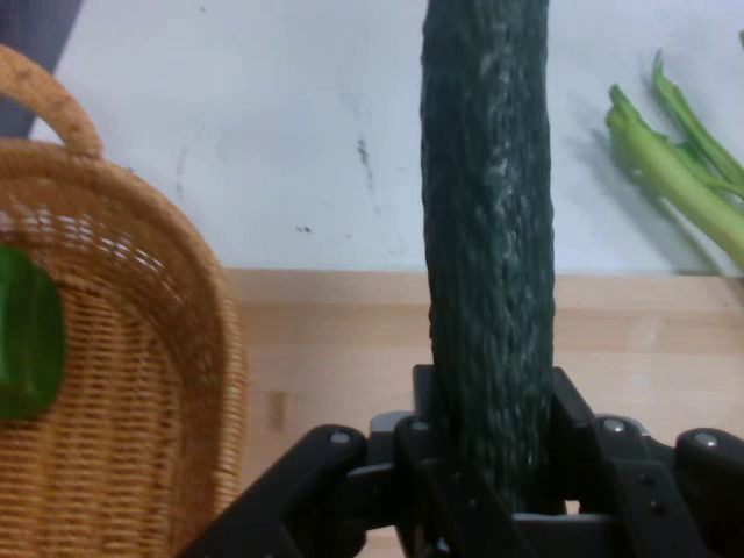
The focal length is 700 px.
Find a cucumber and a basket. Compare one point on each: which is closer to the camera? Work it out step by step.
Cucumber: pixel (488, 266), depth: about 14.5 cm
Basket: pixel (129, 385), depth: about 35.9 cm
Compare the depths: 14.5 < 35.9
Answer: cucumber
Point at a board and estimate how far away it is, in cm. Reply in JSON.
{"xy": [324, 360], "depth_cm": 38.1}
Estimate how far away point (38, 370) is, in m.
0.33
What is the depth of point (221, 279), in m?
0.30
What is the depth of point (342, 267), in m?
0.41
